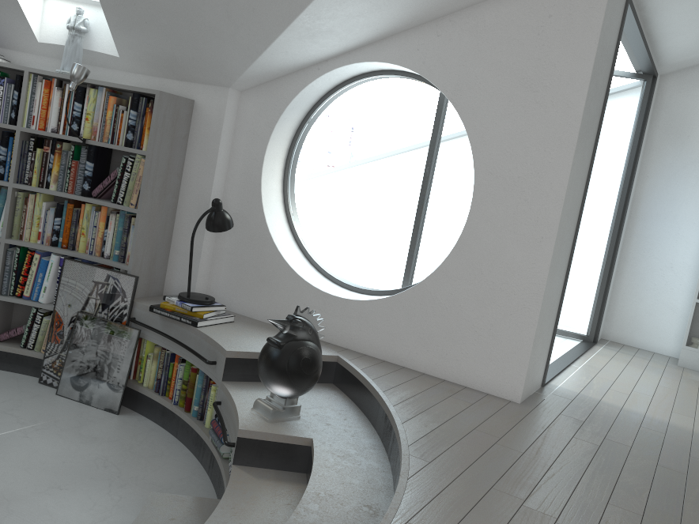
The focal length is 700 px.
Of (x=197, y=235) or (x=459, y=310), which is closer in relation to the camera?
(x=459, y=310)

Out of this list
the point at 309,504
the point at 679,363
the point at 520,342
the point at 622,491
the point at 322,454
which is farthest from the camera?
the point at 679,363

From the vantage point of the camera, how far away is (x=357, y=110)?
116 ft

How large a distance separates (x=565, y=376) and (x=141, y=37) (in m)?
3.58

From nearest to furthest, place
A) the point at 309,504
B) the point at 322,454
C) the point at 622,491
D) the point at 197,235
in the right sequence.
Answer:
the point at 309,504
the point at 622,491
the point at 322,454
the point at 197,235

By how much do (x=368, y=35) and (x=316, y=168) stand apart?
31607mm

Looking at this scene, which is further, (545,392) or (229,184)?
(229,184)

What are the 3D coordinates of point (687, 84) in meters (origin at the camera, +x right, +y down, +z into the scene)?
(3.00, -1.57, 6.15)

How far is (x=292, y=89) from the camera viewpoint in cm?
453

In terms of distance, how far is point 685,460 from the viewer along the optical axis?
11.3ft

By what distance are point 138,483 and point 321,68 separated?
104 inches

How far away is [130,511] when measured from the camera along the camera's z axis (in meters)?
3.37

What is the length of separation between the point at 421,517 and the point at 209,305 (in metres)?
2.39

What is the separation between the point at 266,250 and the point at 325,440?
1683mm

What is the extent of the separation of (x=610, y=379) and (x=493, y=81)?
7.60 feet

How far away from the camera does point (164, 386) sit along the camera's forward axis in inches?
175

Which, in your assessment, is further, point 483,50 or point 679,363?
point 679,363

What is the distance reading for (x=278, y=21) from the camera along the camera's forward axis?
3796mm

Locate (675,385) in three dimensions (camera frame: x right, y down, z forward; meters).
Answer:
(2.38, 0.90, 5.11)

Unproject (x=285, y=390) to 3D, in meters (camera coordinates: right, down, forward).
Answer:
(-0.31, 0.62, 3.38)

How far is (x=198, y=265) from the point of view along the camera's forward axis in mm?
4754

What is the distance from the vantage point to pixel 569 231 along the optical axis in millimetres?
4071

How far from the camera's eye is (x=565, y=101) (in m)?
3.72
